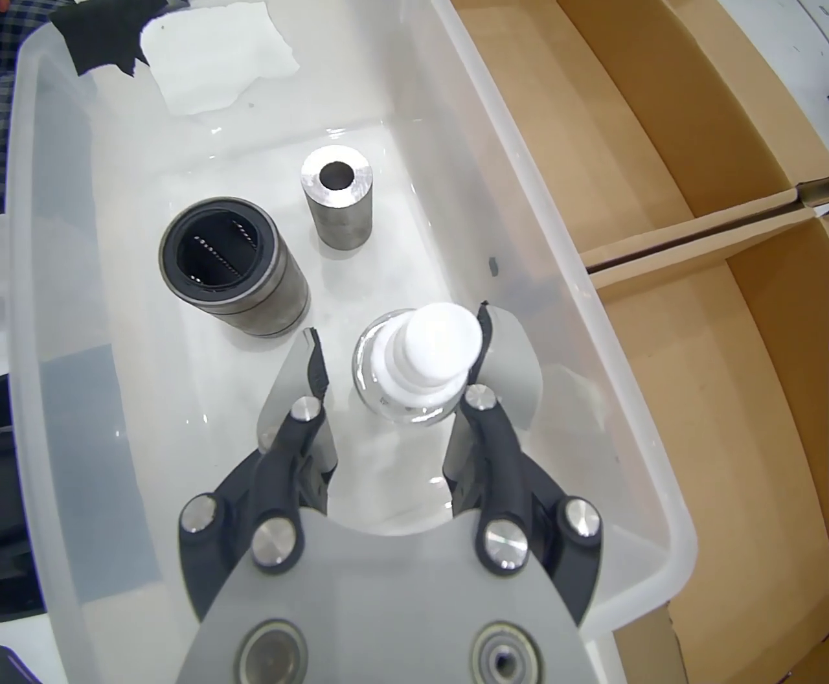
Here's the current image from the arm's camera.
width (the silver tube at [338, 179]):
3.4 cm.
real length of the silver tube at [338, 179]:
5.9 cm.
